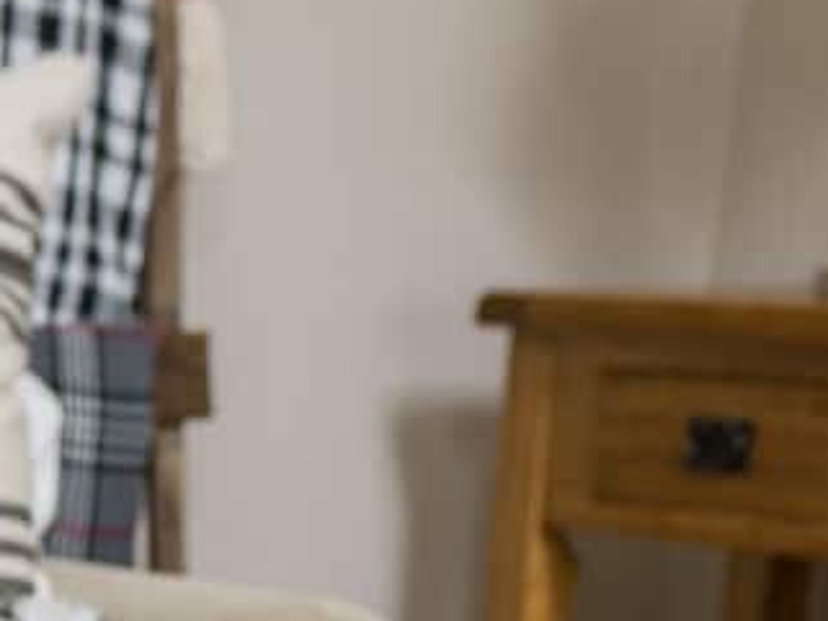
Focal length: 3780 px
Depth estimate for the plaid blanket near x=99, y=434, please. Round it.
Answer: approximately 308 centimetres
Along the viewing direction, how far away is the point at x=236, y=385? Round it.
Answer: approximately 346 centimetres
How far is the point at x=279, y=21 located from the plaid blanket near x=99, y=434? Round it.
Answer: approximately 53 centimetres
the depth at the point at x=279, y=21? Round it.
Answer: approximately 338 centimetres
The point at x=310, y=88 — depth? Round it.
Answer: approximately 342 centimetres
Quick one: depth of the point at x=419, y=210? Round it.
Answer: approximately 351 centimetres
